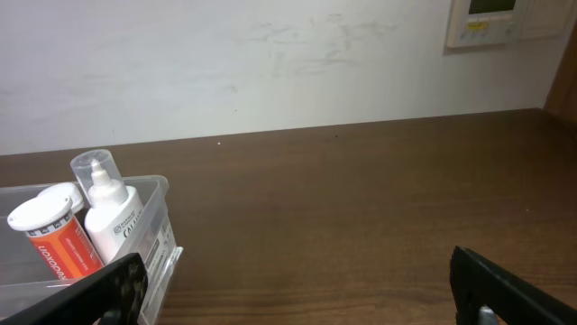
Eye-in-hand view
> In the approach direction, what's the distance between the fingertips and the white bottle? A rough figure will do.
Roughly 13 cm ahead of the tips.
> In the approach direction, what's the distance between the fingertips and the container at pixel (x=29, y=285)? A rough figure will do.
Roughly 7 cm ahead of the tips.
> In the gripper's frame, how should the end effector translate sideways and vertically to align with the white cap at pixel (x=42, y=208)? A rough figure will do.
You'd move 17 cm to the left and 4 cm down.
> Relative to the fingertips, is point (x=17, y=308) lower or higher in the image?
In the image, point (x=17, y=308) appears lower than the fingertips.
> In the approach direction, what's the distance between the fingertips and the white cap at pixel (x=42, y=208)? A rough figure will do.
Roughly 9 cm ahead of the tips.
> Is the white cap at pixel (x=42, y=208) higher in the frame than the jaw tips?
Yes.
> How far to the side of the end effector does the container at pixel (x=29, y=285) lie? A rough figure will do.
17 cm to the left, more or less.
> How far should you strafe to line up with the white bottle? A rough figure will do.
It's 15 cm to the left.
